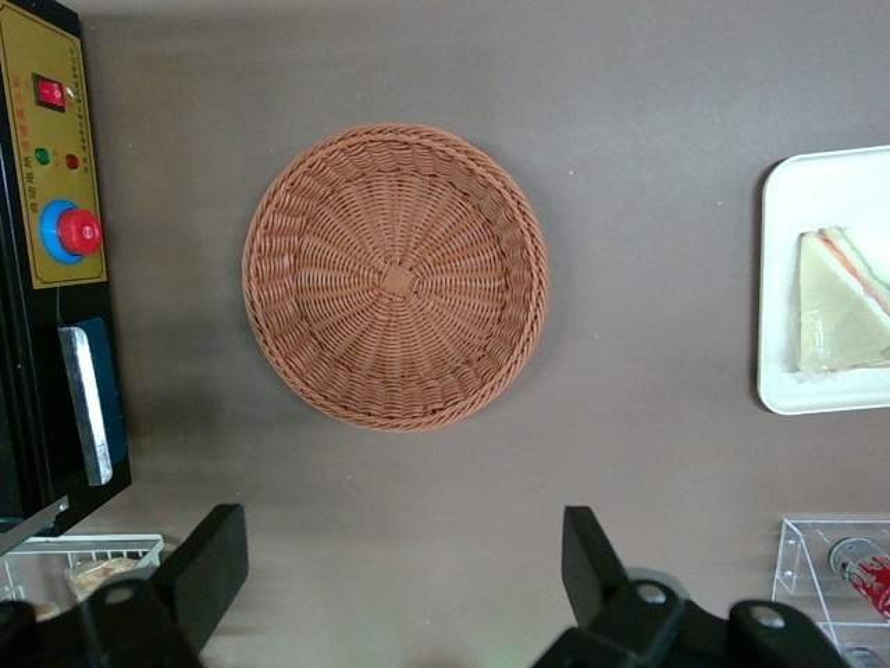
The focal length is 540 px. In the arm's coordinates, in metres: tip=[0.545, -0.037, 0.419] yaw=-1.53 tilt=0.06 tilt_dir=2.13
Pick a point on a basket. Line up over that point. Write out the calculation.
Basket: pixel (397, 258)
Spot straight below the gripper: (456, 315)
Offset right in the picture ≈ -0.059 m
Offset up in the picture ≈ 0.059 m
Picture right, in the arm's axes = (cos(yaw), sin(yaw)) = (cos(-1.53), sin(-1.53)) = (0.041, -0.999)
Picture up, in the arm's axes = (-sin(yaw), cos(yaw)) = (0.999, 0.041)
Move = offset right × picture right + offset up × picture up = -0.059 × (0.041, -0.999) + 0.059 × (0.999, 0.041) = (0.057, 0.061) m
Target = tip + move = (0.545, -0.037) + (0.057, 0.061) = (0.602, 0.024) m
Length of the move = √(0.057² + 0.061²) = 0.083 m
Lined up to begin with (within 0.02 m)? 0.083 ≥ 0.02, so no
